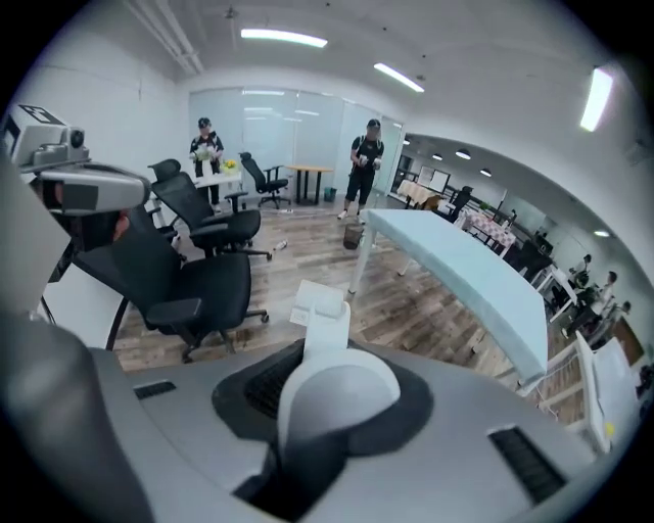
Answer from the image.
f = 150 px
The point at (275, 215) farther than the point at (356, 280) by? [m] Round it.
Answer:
1.2 metres
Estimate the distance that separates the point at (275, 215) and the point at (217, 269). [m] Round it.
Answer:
1.9 metres
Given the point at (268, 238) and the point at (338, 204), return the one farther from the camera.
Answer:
the point at (338, 204)
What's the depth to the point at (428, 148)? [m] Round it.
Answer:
4.2 metres
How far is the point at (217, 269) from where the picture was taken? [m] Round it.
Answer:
0.8 metres
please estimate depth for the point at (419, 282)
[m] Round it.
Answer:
1.6 metres
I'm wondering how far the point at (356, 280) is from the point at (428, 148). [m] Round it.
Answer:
6.4 metres
